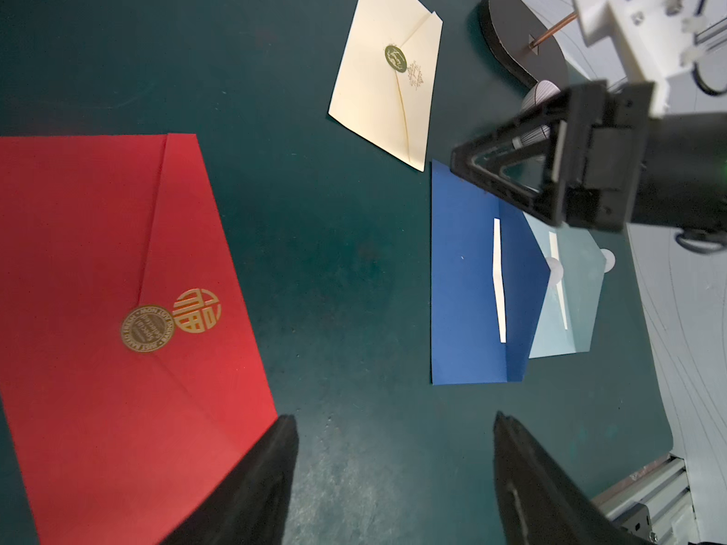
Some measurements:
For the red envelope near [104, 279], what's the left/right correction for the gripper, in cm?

Left 16.5 cm

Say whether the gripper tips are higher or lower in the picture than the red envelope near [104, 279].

Lower

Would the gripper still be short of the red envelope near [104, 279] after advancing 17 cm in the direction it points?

Nope

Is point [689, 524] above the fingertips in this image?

Nope

